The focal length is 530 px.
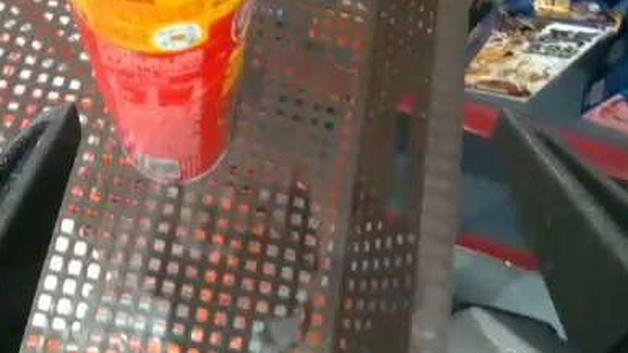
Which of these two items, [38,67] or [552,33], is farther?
[552,33]

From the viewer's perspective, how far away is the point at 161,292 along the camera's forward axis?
30.4 centimetres

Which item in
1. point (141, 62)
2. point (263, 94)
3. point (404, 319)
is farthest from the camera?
point (263, 94)

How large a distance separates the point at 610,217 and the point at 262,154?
252 millimetres

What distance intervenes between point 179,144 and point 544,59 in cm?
53.6

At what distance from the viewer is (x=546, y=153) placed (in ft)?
0.398

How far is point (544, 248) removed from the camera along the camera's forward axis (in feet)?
0.387

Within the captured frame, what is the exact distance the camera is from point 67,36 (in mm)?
332

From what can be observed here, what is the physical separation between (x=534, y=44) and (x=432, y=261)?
0.456 meters

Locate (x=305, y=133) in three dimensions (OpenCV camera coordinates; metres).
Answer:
(-0.006, -0.029, 0.354)

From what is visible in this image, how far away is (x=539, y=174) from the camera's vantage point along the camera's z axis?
0.120 metres

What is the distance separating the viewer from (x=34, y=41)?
32.7 cm

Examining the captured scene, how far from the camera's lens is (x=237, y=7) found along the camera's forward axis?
0.161 m

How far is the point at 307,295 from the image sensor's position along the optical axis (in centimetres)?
32.3

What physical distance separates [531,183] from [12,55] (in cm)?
32.5

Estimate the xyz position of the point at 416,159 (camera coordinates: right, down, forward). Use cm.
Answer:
(5.3, -0.9, 28.9)

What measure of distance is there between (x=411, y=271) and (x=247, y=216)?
0.362 feet

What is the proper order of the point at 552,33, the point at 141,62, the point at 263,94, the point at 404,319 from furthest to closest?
the point at 552,33 > the point at 263,94 > the point at 404,319 > the point at 141,62

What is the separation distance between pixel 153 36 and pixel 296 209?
19.9 cm

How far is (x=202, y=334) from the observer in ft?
0.996

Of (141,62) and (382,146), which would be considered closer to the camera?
(141,62)

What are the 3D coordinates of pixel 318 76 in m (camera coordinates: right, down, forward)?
(0.002, -0.070, 0.370)

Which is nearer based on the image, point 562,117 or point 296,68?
point 296,68
